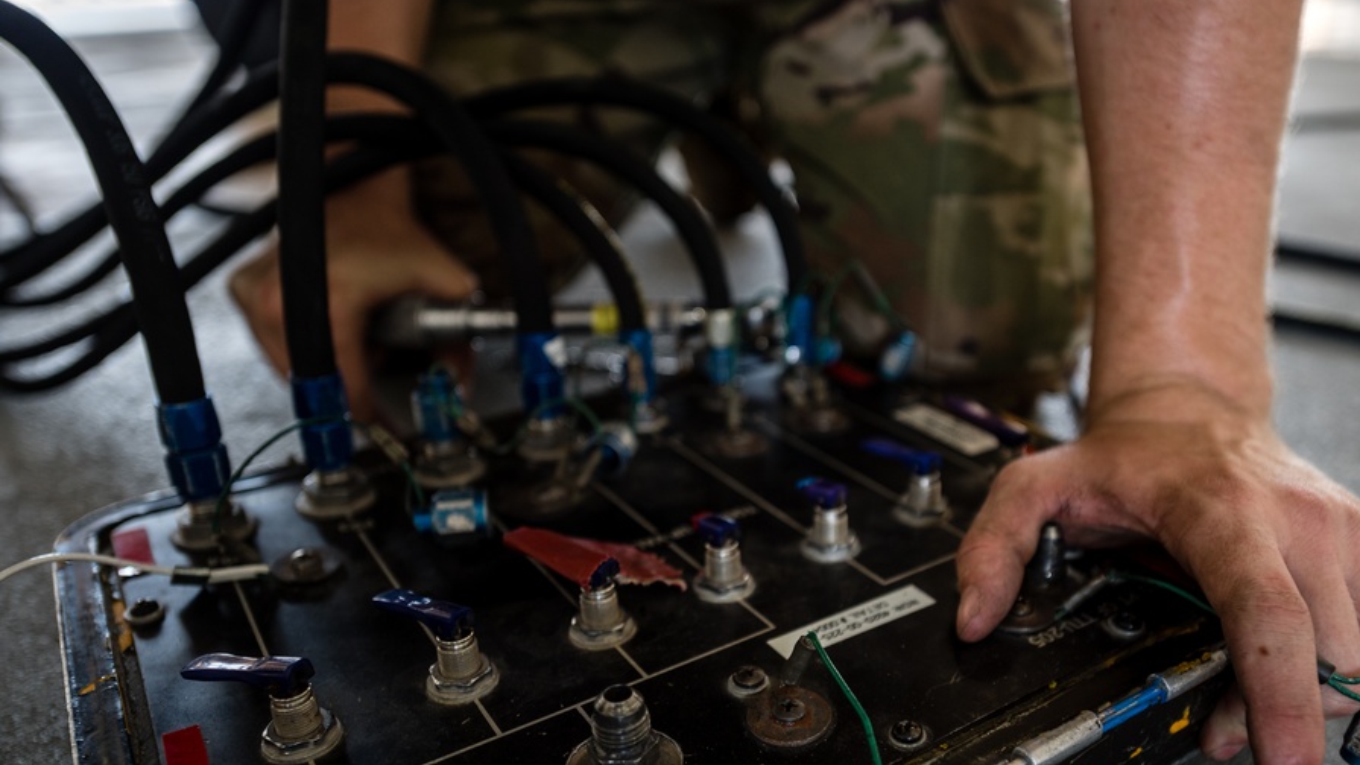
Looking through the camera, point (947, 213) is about 31.4 inches away.
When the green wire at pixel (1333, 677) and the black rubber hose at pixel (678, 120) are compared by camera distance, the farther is the black rubber hose.
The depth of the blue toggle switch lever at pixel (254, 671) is 15.7 inches.
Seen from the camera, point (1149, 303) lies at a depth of 21.1 inches.
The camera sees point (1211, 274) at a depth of 20.9 inches.
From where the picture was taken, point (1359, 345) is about 37.6 inches away.
